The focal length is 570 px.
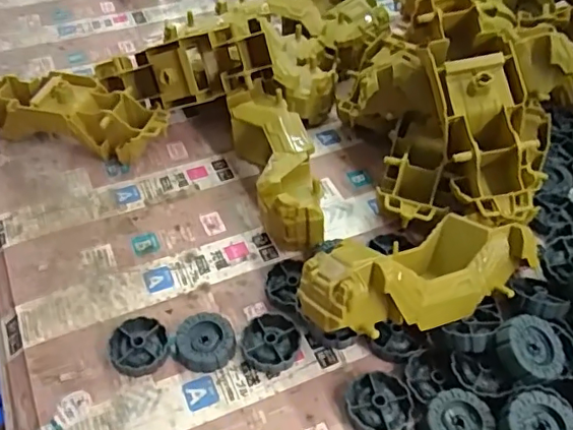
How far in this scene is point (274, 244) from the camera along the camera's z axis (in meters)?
0.442

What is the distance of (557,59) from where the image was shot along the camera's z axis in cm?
42.9

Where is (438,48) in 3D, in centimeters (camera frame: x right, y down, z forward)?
(11.1, -12.2, 42.4)

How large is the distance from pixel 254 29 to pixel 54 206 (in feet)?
0.729

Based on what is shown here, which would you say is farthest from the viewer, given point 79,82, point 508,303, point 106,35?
point 106,35

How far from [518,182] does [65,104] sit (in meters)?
0.371

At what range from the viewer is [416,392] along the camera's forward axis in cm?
35.5

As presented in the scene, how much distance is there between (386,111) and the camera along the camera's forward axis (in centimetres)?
47.3

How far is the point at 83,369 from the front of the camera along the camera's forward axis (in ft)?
1.200

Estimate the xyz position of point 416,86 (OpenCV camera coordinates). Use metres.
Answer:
(0.102, -0.101, 0.457)

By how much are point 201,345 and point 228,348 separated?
0.018 m

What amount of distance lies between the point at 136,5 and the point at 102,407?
0.539m

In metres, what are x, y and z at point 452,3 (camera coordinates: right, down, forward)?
(0.130, -0.165, 0.452)

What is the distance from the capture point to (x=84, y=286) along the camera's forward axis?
41.1 centimetres

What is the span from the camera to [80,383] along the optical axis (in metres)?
0.362

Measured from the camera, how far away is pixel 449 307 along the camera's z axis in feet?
1.176

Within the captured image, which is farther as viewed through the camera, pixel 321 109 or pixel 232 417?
pixel 321 109

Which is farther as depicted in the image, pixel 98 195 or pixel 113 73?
pixel 113 73

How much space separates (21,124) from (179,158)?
0.141m

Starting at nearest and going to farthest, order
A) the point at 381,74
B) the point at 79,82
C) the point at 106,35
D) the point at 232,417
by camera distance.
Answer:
the point at 232,417 → the point at 381,74 → the point at 79,82 → the point at 106,35

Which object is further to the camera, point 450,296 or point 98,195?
point 98,195

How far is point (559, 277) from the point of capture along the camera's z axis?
40.0 centimetres

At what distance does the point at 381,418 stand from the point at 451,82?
0.236m
